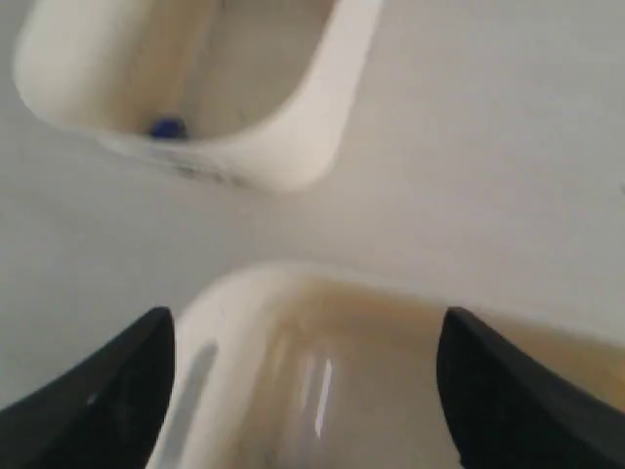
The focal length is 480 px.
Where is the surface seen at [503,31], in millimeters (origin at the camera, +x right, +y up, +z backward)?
(141, 132, -358)

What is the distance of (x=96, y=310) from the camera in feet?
1.243

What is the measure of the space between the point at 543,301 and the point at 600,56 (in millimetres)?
175

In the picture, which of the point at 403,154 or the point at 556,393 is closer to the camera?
the point at 556,393

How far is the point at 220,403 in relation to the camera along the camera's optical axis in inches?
12.48

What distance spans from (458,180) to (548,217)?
61 mm

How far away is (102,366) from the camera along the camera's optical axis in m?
0.087

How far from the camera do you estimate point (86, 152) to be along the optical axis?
41.7 centimetres

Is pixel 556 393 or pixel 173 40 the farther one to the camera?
pixel 173 40

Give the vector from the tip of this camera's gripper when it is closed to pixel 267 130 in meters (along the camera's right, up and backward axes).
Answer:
(-0.023, 0.074, -0.130)

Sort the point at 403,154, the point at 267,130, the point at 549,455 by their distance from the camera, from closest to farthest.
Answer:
the point at 549,455
the point at 267,130
the point at 403,154

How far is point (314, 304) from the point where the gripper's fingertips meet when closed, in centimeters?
22.2

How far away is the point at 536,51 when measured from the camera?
1.138 ft

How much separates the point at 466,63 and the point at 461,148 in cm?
6.6

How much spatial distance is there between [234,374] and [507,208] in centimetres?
21.4

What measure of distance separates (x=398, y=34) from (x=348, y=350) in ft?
0.791

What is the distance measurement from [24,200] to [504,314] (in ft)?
1.290

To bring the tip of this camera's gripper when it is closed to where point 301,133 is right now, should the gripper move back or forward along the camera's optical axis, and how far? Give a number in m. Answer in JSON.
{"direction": "forward", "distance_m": 0.166}

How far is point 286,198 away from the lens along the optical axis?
36.2 centimetres

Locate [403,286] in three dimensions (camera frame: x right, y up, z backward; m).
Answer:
(0.063, -0.051, -0.328)

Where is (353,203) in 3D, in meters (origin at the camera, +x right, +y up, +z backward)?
(0.030, 0.005, -0.349)

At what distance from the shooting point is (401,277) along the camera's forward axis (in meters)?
0.330

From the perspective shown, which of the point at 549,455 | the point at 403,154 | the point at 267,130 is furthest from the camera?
the point at 403,154

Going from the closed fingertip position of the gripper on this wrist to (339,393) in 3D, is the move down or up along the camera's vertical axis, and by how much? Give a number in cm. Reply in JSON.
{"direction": "down", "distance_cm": 9.0}

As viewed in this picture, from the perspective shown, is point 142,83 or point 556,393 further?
point 142,83

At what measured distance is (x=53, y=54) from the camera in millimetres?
304

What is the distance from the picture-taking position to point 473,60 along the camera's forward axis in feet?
1.171
